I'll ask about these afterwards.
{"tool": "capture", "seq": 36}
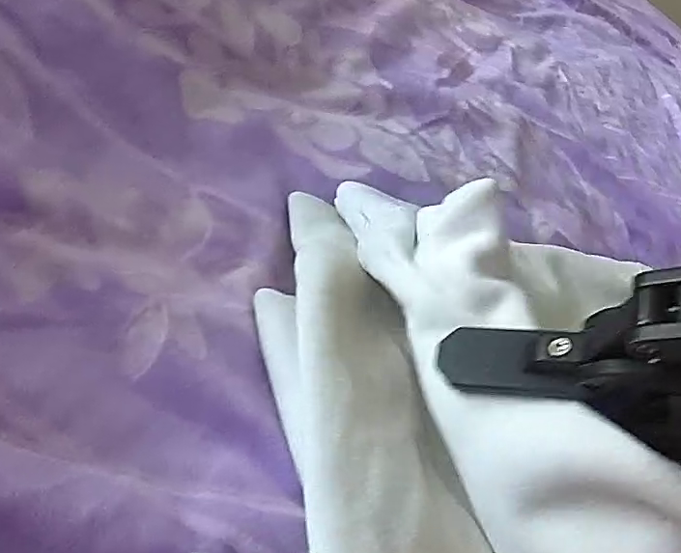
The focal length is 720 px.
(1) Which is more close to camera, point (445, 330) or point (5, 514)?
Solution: Point (5, 514).
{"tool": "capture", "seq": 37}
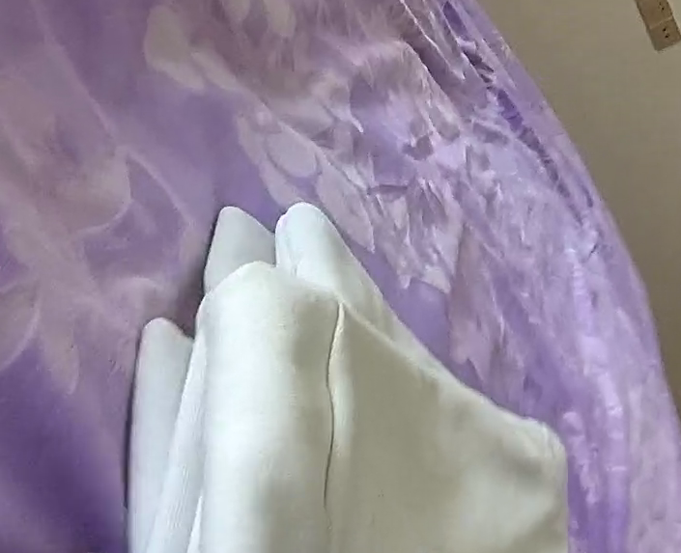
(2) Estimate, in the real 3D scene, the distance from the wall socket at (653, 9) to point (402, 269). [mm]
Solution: 1836 millimeters.
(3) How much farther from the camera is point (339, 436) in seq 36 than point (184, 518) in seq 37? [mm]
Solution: 84 millimeters.
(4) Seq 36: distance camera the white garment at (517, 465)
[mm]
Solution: 200 millimeters.
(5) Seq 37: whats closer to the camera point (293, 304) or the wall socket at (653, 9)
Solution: Point (293, 304).
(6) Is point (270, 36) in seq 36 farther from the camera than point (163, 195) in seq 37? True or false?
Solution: True.
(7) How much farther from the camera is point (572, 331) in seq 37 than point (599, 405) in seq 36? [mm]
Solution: 478 millimeters.
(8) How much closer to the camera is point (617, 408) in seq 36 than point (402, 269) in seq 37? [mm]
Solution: 129 millimeters.
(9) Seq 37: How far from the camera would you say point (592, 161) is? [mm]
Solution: 2106 millimeters.
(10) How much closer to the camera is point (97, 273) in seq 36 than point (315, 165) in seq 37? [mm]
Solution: 67 millimeters.
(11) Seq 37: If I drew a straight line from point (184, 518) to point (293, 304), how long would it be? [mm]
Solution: 54 millimeters.
